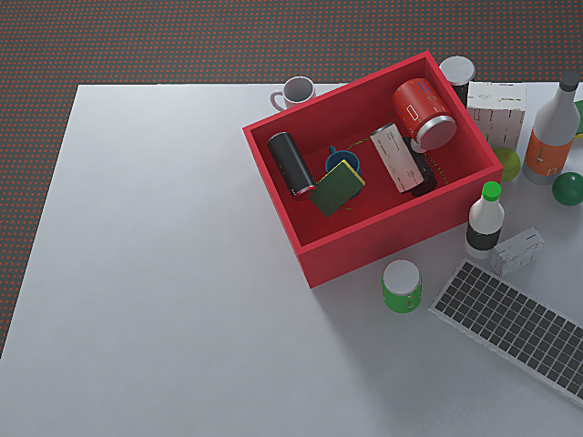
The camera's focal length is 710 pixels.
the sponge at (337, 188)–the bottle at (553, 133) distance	40 cm
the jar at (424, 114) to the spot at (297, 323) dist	47 cm
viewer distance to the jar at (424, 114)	134 cm
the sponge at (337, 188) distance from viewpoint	138 cm
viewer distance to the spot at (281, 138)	138 cm
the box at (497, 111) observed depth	134 cm
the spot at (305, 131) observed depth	147 cm
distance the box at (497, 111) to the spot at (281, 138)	41 cm
